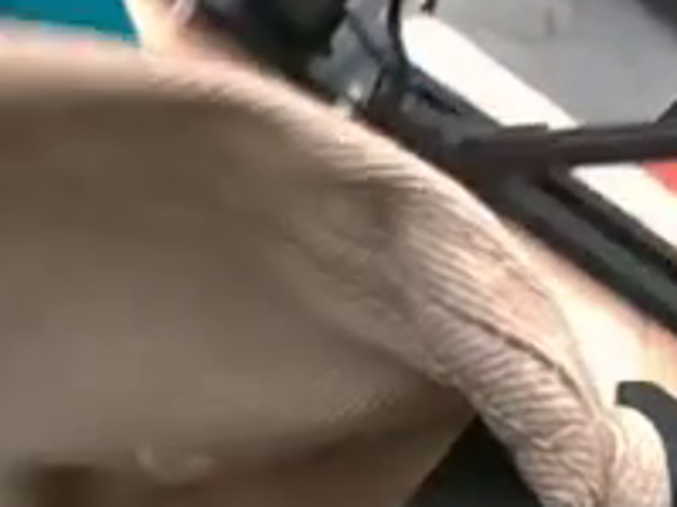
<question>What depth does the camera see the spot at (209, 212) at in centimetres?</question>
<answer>Approximately 10.8 cm</answer>
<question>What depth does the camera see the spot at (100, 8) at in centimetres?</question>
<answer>Approximately 52.3 cm</answer>
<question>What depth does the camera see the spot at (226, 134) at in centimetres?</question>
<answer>Approximately 10.1 cm</answer>
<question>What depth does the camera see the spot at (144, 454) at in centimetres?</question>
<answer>Approximately 12.9 cm</answer>
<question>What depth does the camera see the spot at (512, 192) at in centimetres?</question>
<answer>Approximately 71.0 cm</answer>
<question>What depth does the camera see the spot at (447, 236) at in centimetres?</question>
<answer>Approximately 9.0 cm</answer>
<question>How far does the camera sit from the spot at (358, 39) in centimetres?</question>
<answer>Approximately 68.4 cm</answer>
